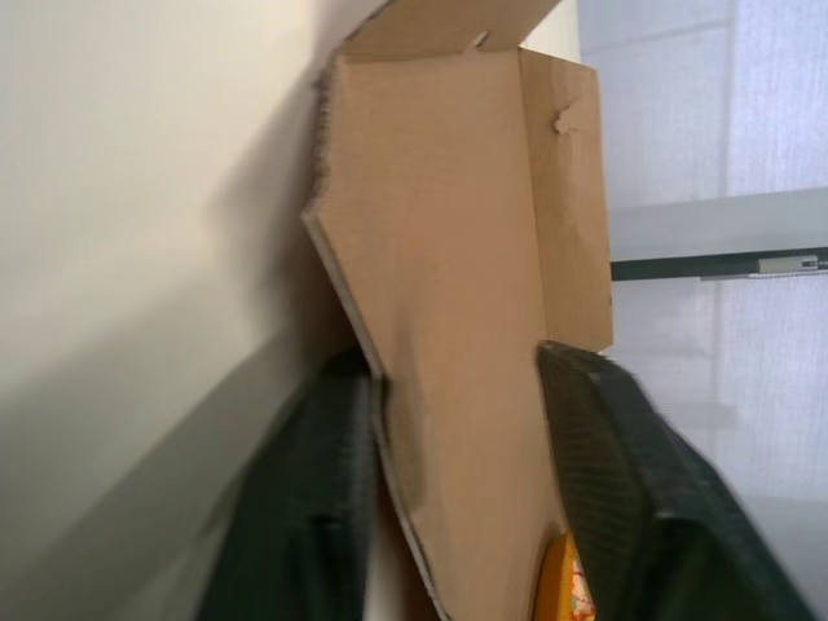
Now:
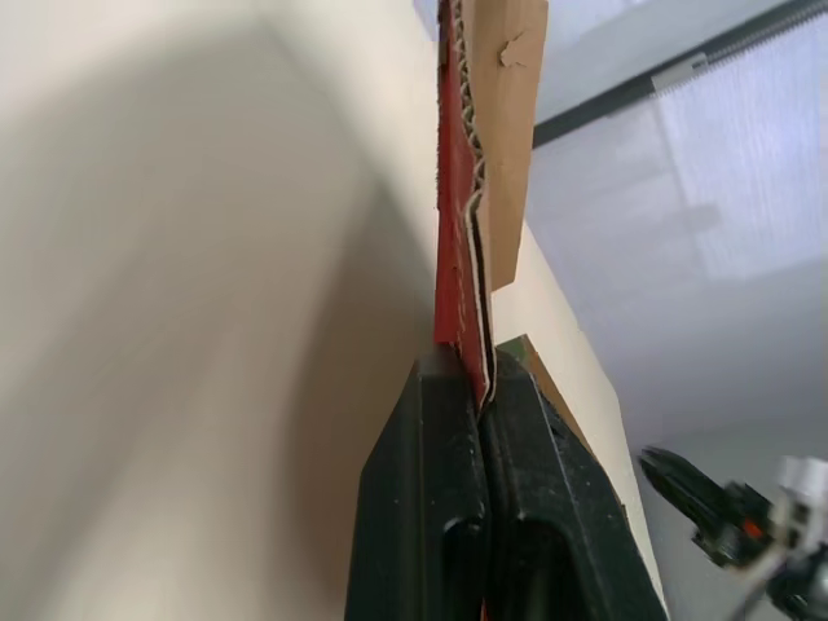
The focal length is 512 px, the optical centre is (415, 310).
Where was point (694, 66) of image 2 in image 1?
[803, 264]
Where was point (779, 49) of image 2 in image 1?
out of view
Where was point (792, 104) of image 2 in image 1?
out of view
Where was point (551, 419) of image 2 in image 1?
on the gripper
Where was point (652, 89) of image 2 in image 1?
[757, 266]
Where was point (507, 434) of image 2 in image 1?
on the gripper
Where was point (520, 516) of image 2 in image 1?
on the gripper
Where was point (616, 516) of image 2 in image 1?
on the gripper
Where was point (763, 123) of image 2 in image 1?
out of view
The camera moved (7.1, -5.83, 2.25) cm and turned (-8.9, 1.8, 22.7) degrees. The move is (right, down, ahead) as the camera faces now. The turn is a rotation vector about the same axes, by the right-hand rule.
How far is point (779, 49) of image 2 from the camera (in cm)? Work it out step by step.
Match in image 1: out of view, so can't triangulate
Depth ≈ 71.2 cm
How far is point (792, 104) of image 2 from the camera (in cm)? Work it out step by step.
Match in image 1: out of view, so can't triangulate
Depth ≈ 75.4 cm
